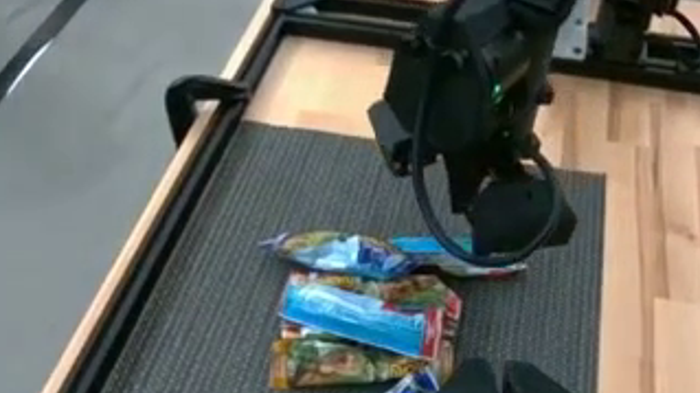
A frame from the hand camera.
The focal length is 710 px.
Query: Figure out whether point (x=613, y=295) or point (x=319, y=29) is nearer the camera.
Result: point (x=613, y=295)
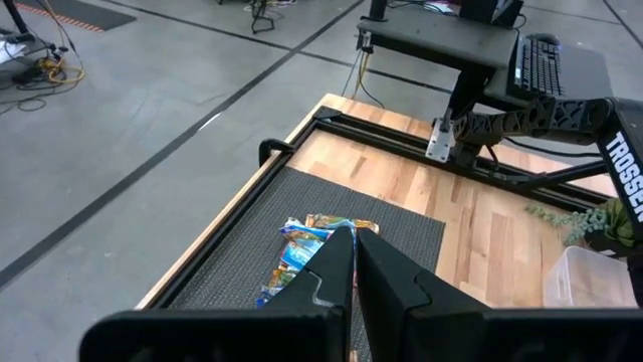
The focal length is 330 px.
Query: Figure out whether point (x=349, y=146) or point (x=530, y=27) is nearer the camera.
Result: point (x=349, y=146)
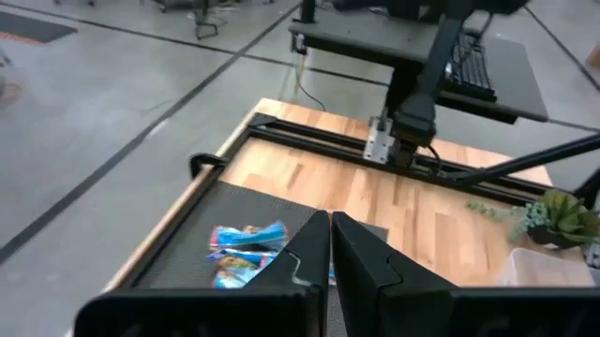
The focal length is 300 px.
Query: Figure out whether point (x=14, y=277) or point (x=570, y=206) is nearer the camera.
Result: point (x=570, y=206)
